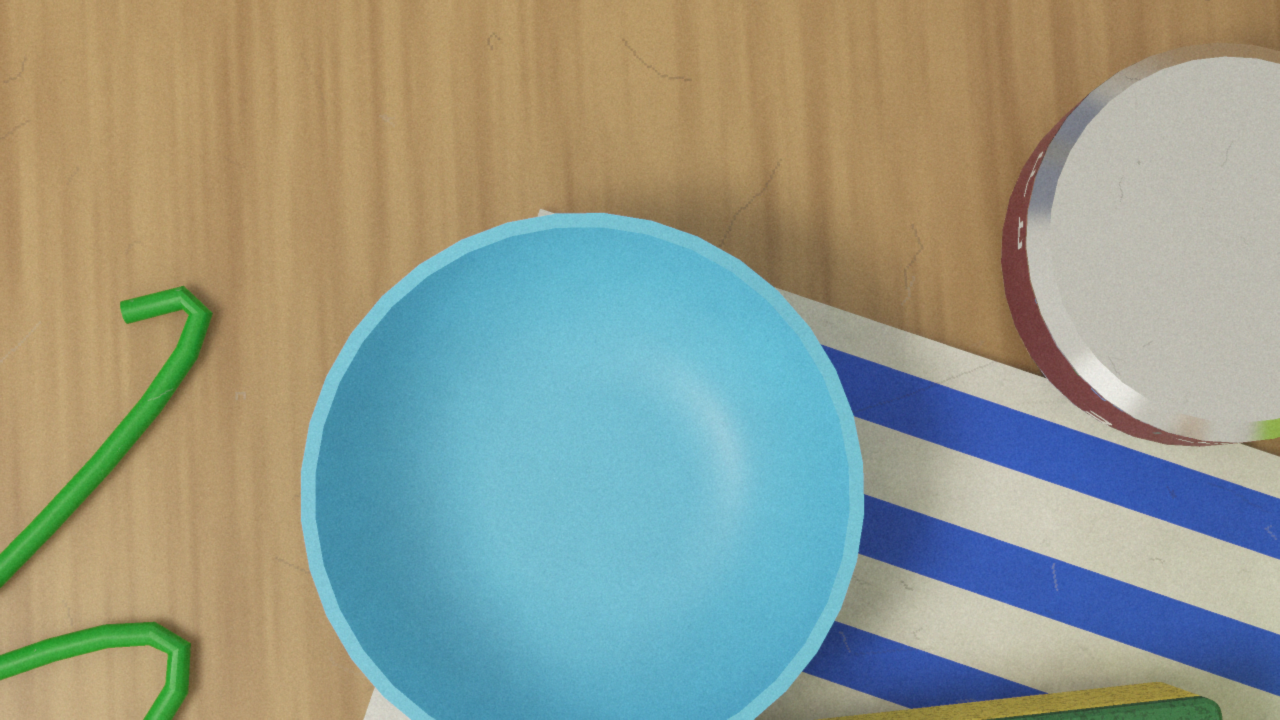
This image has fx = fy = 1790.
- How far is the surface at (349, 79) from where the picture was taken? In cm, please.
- 41.5cm
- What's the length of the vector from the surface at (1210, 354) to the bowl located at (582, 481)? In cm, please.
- 13.7cm
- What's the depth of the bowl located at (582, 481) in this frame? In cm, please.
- 40.1cm
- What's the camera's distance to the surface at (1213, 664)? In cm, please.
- 40.2cm
